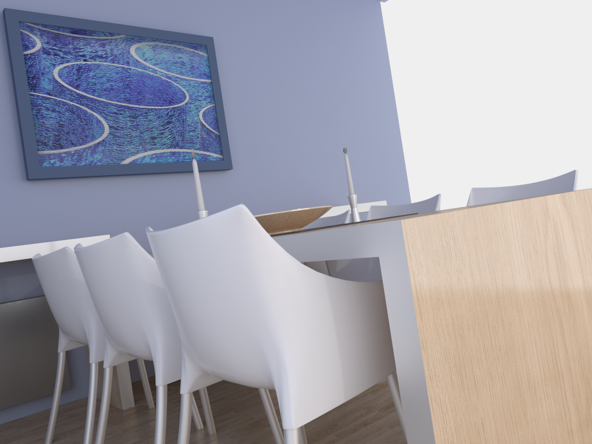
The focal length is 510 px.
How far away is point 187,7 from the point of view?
11.3 feet

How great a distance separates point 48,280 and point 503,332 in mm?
1585

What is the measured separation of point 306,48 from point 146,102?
5.08 ft

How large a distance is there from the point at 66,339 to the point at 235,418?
2.57 ft

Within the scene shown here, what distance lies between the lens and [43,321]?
2.62 metres

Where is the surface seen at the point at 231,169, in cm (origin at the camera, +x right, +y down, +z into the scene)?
(-44, -36, 352)

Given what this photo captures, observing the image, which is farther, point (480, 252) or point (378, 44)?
point (378, 44)

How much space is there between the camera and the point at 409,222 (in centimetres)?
98

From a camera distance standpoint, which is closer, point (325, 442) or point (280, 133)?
point (325, 442)

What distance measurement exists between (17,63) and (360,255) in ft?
7.99

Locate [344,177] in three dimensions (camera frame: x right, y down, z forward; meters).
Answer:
(0.40, -0.37, 4.21)

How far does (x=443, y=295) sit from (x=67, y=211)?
7.82ft

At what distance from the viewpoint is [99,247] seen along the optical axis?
1436 mm

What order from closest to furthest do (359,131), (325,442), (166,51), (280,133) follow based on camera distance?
(325,442), (166,51), (280,133), (359,131)

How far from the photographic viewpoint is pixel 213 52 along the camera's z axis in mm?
3447

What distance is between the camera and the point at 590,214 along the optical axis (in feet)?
4.97

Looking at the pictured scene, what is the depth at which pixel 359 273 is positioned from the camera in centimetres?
257

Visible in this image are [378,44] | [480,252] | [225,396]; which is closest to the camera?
[480,252]

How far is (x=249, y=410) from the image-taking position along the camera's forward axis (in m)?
2.18

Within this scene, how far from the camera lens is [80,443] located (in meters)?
2.08

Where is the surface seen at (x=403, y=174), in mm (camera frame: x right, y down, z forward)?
(981, -431, 4691)

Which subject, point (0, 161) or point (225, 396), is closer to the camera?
point (225, 396)

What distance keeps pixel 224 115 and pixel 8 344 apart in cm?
186
